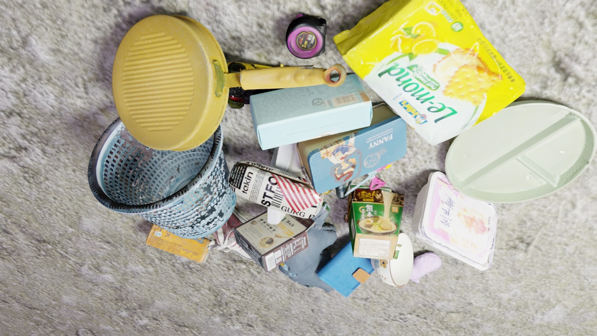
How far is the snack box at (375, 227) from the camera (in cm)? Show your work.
Edges: (376, 189), (376, 259)
Physical size ~ 13.7 cm
Size in the image = 259 - 189 = 70 px
Focal length ~ 430 px
Depth = focal length * physical size / size in the image = 430 * 13.7 / 70 = 84.2 cm
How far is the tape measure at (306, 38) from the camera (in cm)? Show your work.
Edges: (305, 13), (305, 58)
Physical size ~ 6.4 cm
Size in the image = 58 - 13 = 45 px
Depth = focal length * physical size / size in the image = 430 * 6.4 / 45 = 61.2 cm
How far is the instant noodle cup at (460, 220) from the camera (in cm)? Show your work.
Edges: (416, 198), (494, 244)
Physical size ~ 16.8 cm
Size in the image = sqrt((494 - 416)**2 + (244 - 198)**2) = 91 px
Depth = focal length * physical size / size in the image = 430 * 16.8 / 91 = 79.4 cm
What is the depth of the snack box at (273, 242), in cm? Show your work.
Edges: (247, 254), (311, 219)
Physical size ~ 14.4 cm
Size in the image = sqrt((311 - 247)**2 + (254 - 219)**2) = 73 px
Depth = focal length * physical size / size in the image = 430 * 14.4 / 73 = 84.8 cm
